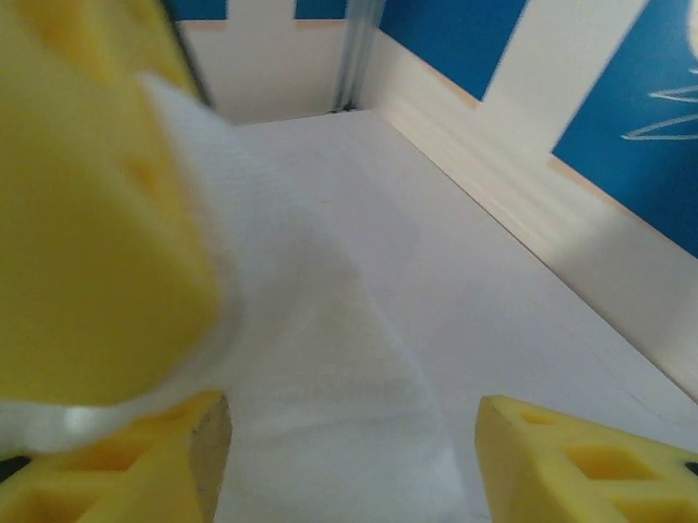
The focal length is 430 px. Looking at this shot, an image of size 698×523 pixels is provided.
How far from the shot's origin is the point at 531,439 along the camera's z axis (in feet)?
0.231

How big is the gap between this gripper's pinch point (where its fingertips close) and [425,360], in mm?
356

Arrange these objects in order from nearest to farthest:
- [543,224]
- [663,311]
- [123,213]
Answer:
1. [123,213]
2. [663,311]
3. [543,224]

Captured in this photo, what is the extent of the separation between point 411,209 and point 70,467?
561mm

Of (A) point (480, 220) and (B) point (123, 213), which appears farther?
(A) point (480, 220)

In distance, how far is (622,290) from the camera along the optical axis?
0.507m

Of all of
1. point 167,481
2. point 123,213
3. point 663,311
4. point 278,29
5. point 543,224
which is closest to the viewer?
point 123,213

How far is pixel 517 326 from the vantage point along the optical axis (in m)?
0.492

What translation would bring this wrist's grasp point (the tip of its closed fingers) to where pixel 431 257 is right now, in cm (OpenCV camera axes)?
(10.5, -3.9, 44.8)

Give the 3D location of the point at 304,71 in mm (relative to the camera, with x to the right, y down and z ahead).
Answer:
(-72, -325, 728)

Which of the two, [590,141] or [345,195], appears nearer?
[590,141]

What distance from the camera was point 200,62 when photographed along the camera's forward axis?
0.619m

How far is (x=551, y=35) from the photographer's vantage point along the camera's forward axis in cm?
48.9

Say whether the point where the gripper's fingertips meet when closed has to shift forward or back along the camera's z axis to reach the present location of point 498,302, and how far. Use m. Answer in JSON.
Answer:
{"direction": "forward", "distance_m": 0.418}

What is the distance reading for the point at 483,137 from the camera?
0.604 metres

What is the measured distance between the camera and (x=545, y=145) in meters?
0.533

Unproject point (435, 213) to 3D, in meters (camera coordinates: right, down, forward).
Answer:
(0.126, -0.069, 0.607)

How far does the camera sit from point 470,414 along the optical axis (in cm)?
40.3

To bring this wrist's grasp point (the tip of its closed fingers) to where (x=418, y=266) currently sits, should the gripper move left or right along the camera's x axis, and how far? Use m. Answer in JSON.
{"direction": "right", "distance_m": 0.086}

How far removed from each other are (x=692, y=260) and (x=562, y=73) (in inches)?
9.78

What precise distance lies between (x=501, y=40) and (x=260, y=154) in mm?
353

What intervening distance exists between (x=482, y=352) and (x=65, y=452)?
43.7 centimetres

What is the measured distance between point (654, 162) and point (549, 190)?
0.122 meters

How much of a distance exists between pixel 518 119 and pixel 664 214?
204mm

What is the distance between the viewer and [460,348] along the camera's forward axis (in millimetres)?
454

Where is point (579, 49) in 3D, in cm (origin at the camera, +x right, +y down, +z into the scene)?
(25.8, -23.5, 46.9)

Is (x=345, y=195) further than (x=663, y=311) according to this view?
Yes
